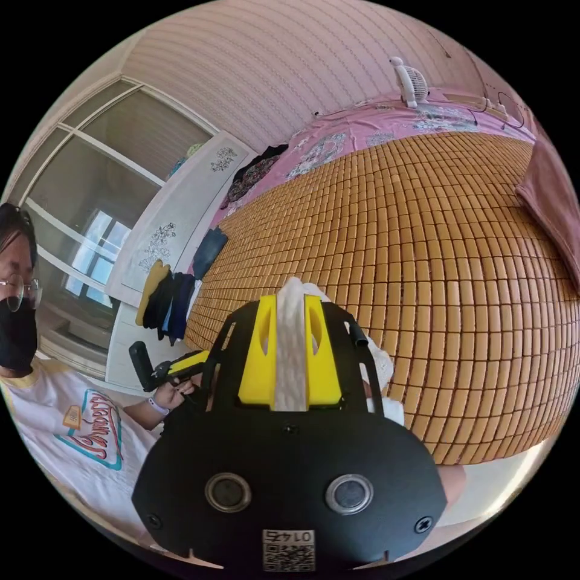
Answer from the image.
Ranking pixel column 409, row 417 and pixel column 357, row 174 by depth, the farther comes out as pixel column 357, row 174.
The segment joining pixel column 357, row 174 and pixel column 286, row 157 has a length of seven hundred fifteen millimetres.
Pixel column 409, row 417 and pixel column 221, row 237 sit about nine hundred thirty-four millimetres from each other.
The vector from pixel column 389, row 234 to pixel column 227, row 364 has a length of three hundred twenty-seven millimetres.
